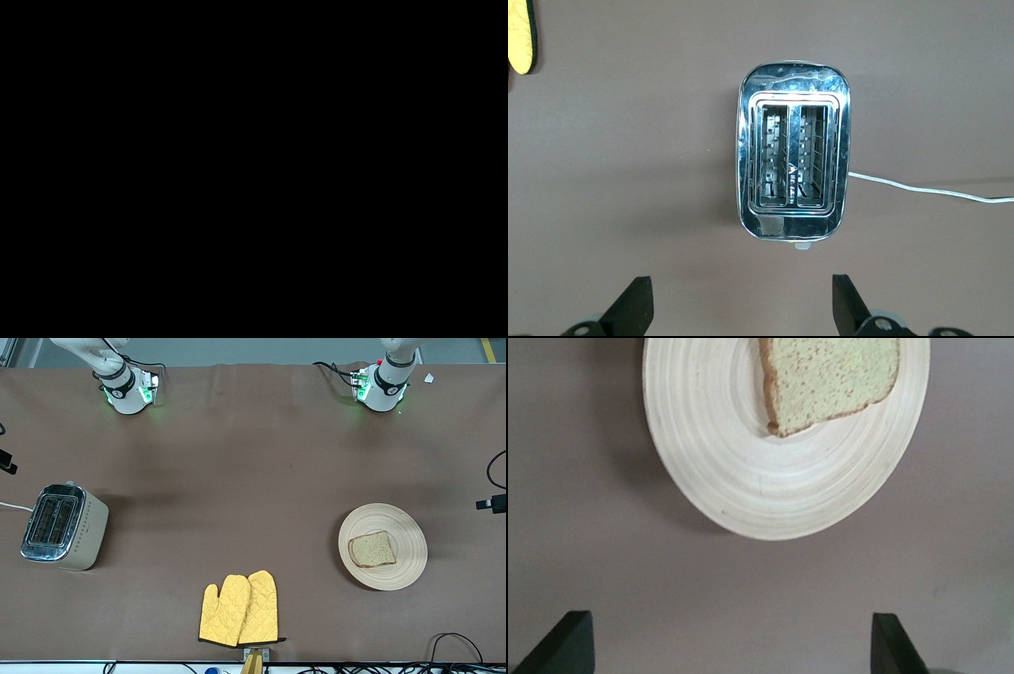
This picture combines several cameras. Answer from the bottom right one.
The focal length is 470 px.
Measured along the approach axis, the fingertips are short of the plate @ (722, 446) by 255 mm.
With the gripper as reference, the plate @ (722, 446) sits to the left.
